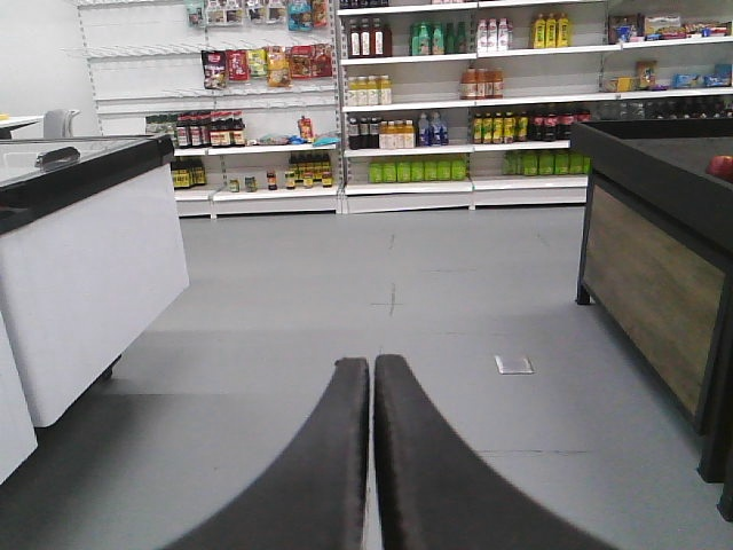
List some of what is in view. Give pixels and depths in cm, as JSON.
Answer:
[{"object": "dark wooden display stand", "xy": [647, 275], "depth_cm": 172.1}]

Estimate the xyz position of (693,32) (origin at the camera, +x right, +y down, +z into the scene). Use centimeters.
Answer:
(213.8, -145.2, 368.5)

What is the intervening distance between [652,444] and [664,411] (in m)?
0.177

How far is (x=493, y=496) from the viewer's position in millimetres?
70

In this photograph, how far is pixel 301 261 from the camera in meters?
3.116

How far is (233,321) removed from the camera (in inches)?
96.04

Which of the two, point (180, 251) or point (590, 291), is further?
point (590, 291)

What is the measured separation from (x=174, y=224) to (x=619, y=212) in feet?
4.848

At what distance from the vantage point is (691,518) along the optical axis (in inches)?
51.68

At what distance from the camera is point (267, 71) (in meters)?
4.083

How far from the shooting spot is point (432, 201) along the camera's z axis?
394.5 centimetres

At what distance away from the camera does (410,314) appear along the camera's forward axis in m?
2.411

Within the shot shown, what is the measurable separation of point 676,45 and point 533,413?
2.985 metres

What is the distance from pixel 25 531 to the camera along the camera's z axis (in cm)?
138.8

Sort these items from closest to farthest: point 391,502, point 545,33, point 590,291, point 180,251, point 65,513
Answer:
1. point 391,502
2. point 65,513
3. point 180,251
4. point 590,291
5. point 545,33

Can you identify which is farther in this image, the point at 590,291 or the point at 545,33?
the point at 545,33

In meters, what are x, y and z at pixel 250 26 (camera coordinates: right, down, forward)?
(-0.793, -1.625, 4.029)

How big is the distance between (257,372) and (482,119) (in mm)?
2605
